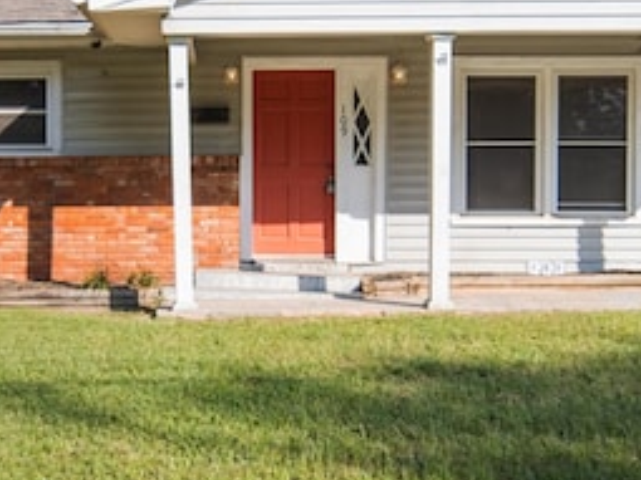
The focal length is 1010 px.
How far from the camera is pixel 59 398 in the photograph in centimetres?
529

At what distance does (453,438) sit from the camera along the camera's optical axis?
457 centimetres

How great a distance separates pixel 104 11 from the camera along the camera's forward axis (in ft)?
27.6

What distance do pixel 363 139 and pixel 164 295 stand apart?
9.97ft

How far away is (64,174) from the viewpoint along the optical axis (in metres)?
10.4

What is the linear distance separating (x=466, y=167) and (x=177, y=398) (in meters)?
6.71

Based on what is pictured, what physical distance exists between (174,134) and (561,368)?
13.1ft

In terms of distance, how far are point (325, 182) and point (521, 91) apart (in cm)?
238

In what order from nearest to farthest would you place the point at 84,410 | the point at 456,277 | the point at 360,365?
the point at 84,410
the point at 360,365
the point at 456,277

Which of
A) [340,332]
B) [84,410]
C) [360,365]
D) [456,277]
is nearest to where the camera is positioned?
[84,410]

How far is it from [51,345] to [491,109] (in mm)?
6258

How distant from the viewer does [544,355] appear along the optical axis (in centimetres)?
668

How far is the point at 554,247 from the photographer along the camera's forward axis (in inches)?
450

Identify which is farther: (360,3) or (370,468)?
(360,3)

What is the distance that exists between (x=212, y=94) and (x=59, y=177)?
1.87m

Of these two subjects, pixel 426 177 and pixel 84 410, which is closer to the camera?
pixel 84 410

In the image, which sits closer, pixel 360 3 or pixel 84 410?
pixel 84 410

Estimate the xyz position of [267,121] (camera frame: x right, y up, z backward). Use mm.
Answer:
(-595, 1297, -11156)

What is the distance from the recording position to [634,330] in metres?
7.75

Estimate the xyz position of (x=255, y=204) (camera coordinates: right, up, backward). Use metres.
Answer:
(-0.73, 0.39, -11.16)

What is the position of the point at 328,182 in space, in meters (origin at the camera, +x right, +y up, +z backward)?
(0.06, 0.63, -11.21)

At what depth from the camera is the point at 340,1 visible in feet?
28.8

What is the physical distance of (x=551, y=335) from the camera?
24.7 feet
